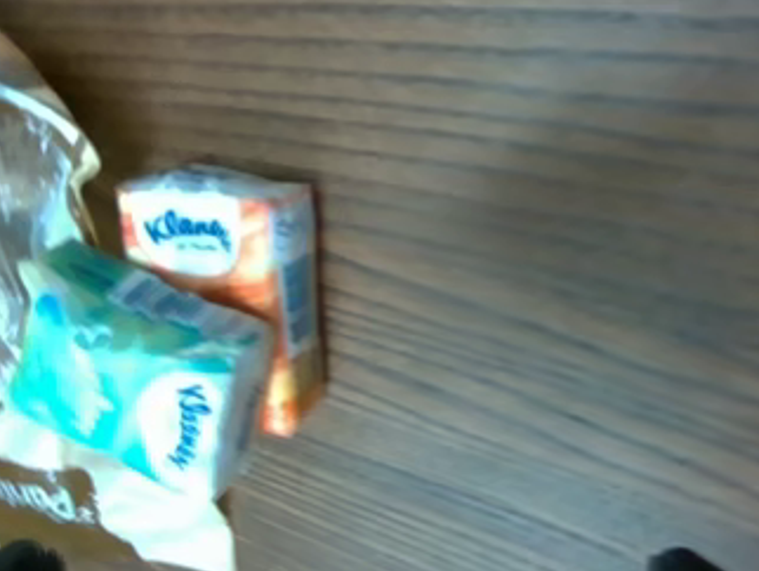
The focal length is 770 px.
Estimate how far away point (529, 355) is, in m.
0.219
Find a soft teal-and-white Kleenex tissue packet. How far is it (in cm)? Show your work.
Pixel: (144, 362)
Endpoints: (28, 323), (255, 422)
Size in the image = √((255 − 28)² + (422 − 323)²) = 248 px
Physical size ≈ 6.7 cm
Distance = focal length × physical size / size in the image = 770 × 6.7 / 248 = 20.8 cm
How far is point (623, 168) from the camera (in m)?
0.192
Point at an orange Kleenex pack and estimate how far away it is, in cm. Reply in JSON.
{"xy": [218, 225], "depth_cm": 21.3}
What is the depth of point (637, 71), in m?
0.183
